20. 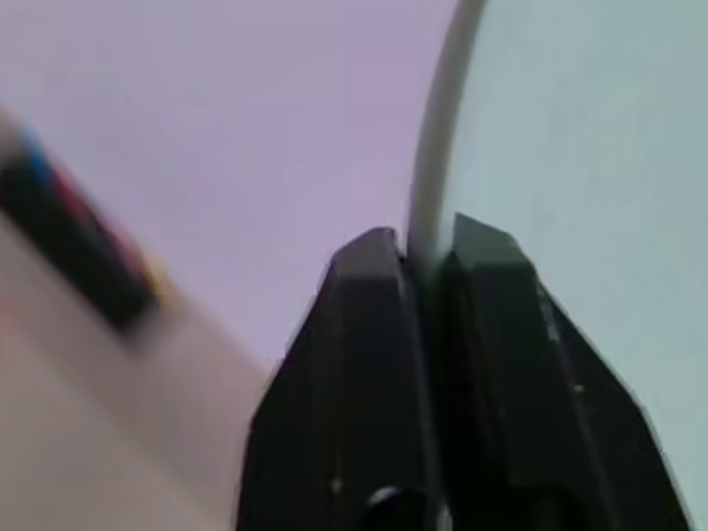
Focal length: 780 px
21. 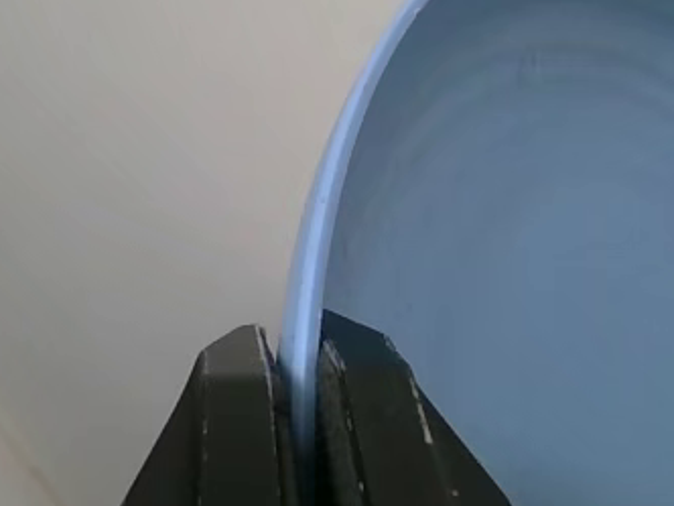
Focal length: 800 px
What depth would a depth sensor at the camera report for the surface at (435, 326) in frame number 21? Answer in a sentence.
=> The distance from the camera to the surface at (435, 326) in frame number 21 is 134 mm.
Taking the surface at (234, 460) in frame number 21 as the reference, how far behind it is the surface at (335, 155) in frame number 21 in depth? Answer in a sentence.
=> Measured from the camera, the surface at (335, 155) in frame number 21 sits behind the surface at (234, 460) in frame number 21 by 26 mm.
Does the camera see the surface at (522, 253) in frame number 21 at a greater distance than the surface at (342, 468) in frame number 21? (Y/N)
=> Y
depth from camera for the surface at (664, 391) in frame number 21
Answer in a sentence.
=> The range from the camera to the surface at (664, 391) in frame number 21 is 167 mm.
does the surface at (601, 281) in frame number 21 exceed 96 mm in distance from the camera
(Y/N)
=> Y
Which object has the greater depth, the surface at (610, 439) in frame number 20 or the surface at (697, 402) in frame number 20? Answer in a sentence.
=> Of the surface at (610, 439) in frame number 20 and the surface at (697, 402) in frame number 20, the more distant from the viewpoint is the surface at (697, 402) in frame number 20.
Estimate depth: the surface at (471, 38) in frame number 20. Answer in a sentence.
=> The range from the camera to the surface at (471, 38) in frame number 20 is 82 mm.
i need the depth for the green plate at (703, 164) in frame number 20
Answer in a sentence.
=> The green plate at (703, 164) in frame number 20 sits 144 mm from the camera.
